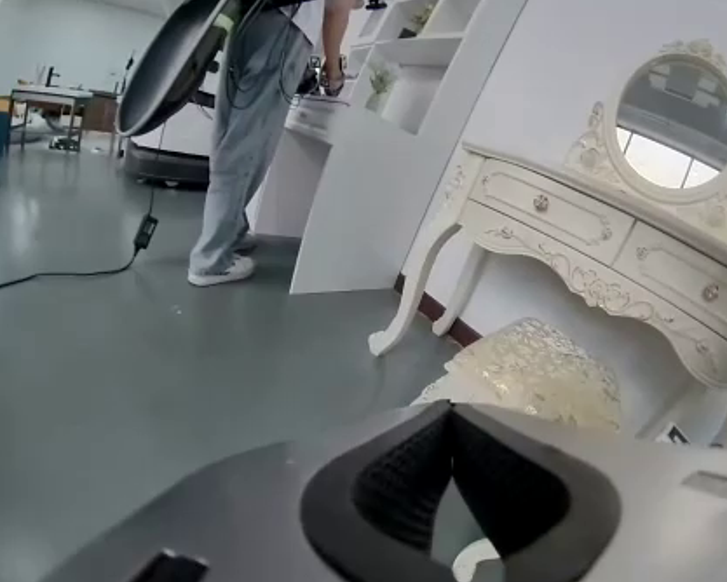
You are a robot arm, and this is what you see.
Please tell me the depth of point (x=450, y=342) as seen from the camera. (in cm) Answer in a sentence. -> The depth of point (x=450, y=342) is 113.8cm.
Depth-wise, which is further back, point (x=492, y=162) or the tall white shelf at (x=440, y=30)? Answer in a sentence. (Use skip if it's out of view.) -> Between the tall white shelf at (x=440, y=30) and point (x=492, y=162), the one that lies farther from the camera is the tall white shelf at (x=440, y=30).
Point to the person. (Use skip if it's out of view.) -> (x=257, y=89)
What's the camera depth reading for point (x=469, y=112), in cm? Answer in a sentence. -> Seen from the camera, point (x=469, y=112) lies at a depth of 102.4cm.
